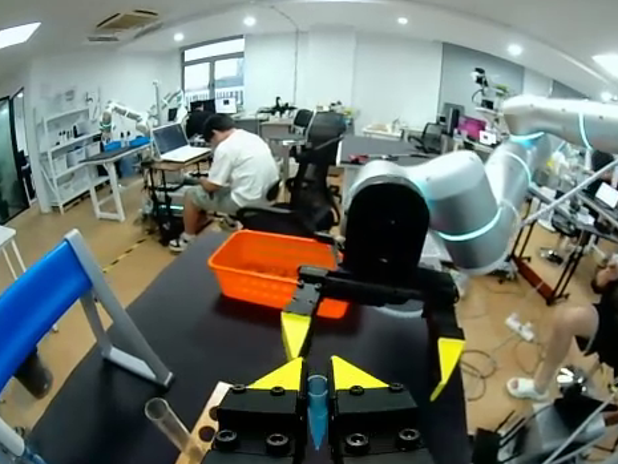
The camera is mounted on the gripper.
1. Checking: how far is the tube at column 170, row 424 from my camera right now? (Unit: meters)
0.163 m.
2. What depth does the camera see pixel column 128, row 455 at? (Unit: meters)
It's about 0.244 m away.
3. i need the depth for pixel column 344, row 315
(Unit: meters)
0.544 m, roughly.
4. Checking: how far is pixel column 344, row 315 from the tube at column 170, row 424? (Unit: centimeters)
Around 42.3 cm.
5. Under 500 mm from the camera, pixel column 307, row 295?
yes
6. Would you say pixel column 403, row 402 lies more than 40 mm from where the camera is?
yes
